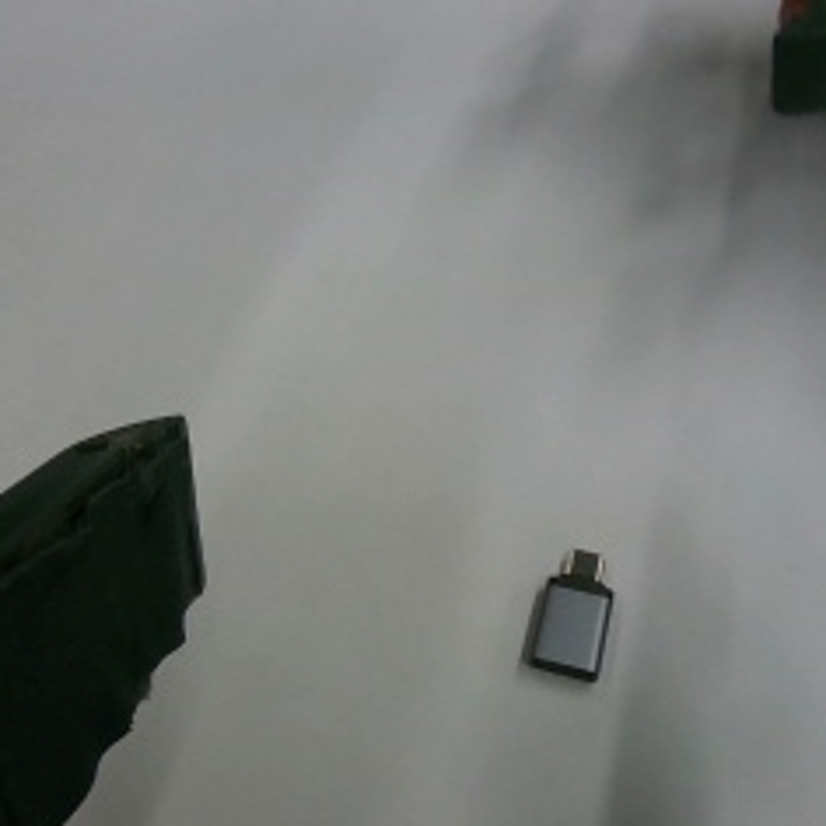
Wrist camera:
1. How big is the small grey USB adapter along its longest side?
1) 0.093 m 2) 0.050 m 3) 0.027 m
3)
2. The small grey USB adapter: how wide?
0.014 m
